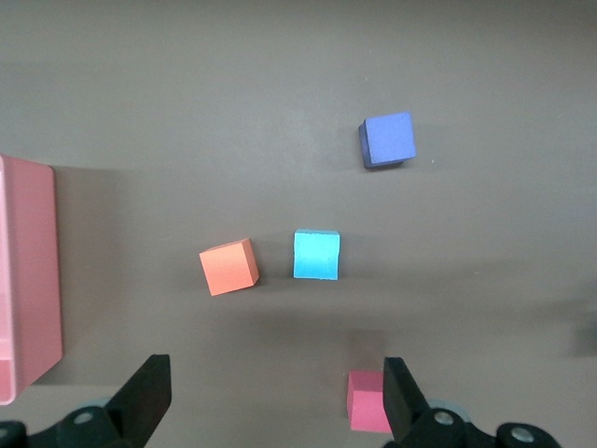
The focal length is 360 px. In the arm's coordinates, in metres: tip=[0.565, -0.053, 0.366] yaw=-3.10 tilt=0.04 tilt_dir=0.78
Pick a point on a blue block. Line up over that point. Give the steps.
Blue block: at (315, 246)
Going straight down, the gripper lands at: (300, 247)
Gap right in the image ≈ 0.020 m
Gap up in the image ≈ 0.001 m
Image right, in the arm's axes = (cos(yaw), sin(yaw)) = (cos(-3.10), sin(-3.10)) = (-0.999, -0.042)
Image up, in the arm's axes = (-sin(yaw), cos(yaw)) = (0.042, -0.999)
Move = gap right × image right + gap up × image up = 0.020 × (-0.999, -0.042) + 0.001 × (0.042, -0.999) = (-0.020, -0.002) m
Goal = tip + move = (0.565, -0.053) + (-0.020, -0.002) = (0.545, -0.055) m
Distance to move = √((-0.020)² + (-0.002)²) = 0.02010 m
Lined up to begin with (within 0.02 m)? 0.02010 ≥ 0.02, so no
